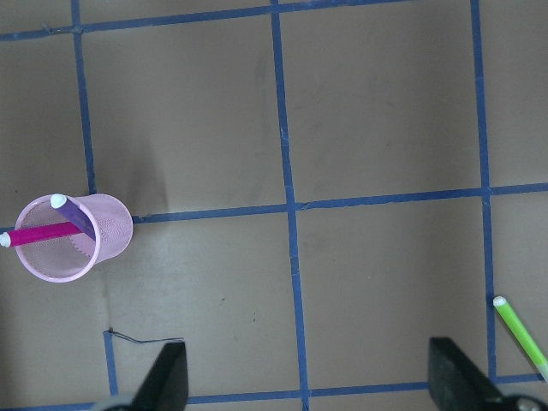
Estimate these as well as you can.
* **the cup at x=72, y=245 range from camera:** 19.6 inches
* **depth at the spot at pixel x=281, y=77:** 18.8 inches
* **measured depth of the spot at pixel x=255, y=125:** 19.0 inches
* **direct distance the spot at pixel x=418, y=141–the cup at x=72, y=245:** 17.5 inches
